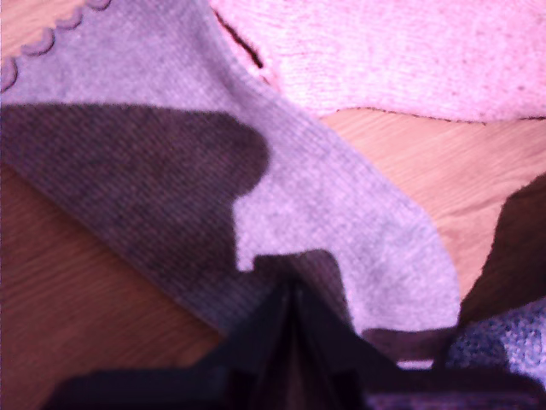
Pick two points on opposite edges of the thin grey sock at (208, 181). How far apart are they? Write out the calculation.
True span ≈ 14.4 cm
Opposite edges: (50, 28), (363, 331)
Apparent span = √((363 - 50)² + (331 - 28)²) = 436 px
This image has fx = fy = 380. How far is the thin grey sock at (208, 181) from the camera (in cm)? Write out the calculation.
Distance = focal length · true span / apparent span = 380 · 14.4 / 436 = 12.6 cm
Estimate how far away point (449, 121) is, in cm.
16.2
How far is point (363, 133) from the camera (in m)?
0.152
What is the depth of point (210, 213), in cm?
12.6
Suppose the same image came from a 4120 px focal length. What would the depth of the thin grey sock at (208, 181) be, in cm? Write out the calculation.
Distance = focal length · true span / apparent span = 4120 · 14.4 / 436 = 136.1 cm
